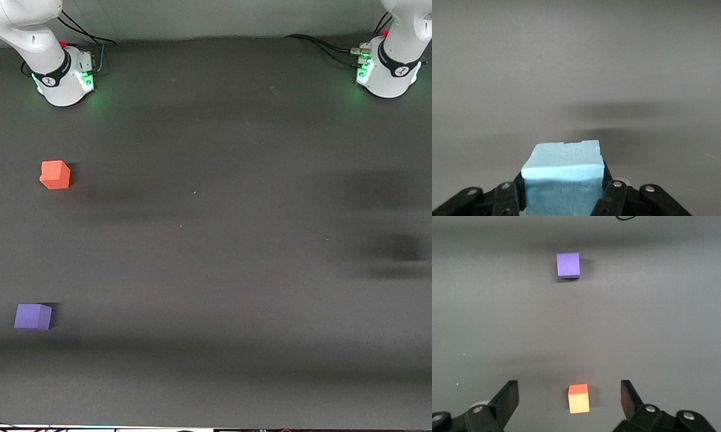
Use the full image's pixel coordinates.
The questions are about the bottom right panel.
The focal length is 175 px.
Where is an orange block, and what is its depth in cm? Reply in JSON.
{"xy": [579, 398], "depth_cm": 54.0}
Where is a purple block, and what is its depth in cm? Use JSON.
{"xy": [568, 264], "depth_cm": 49.0}
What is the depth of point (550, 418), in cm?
61.3
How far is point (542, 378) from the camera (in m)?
0.593
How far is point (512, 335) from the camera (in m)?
0.575
